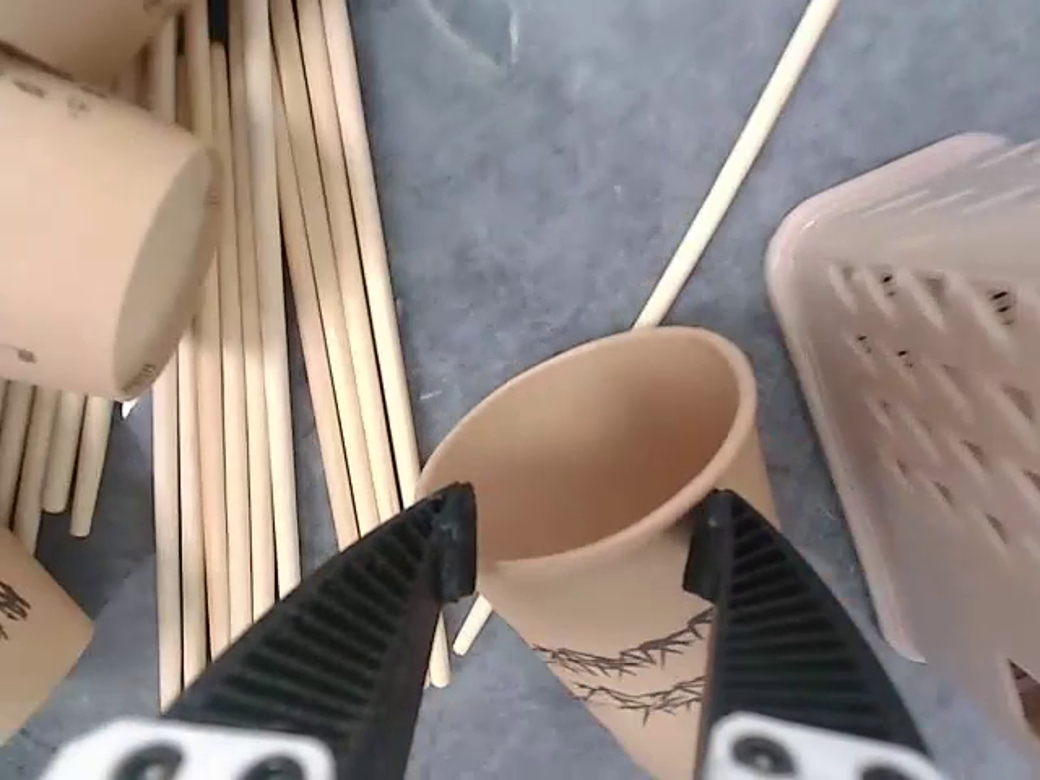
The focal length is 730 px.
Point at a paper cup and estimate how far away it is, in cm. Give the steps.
Pixel: (109, 203)
Opposite edges: (109, 98), (109, 397)
Size in the image = 397 - 98 = 299 px
Physical size ≈ 5.2 cm
Depth = focal length · physical size / size in the image = 730 · 5.2 / 299 = 12.7 cm
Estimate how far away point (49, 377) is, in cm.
12.8
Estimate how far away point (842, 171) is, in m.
0.190
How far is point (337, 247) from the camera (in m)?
0.180
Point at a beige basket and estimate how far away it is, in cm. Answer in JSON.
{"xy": [904, 272], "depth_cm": 13.8}
